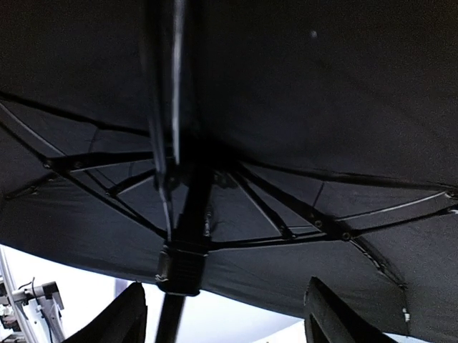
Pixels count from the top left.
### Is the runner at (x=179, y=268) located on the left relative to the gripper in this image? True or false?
True

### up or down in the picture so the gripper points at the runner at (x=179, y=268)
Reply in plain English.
Move up in the image.

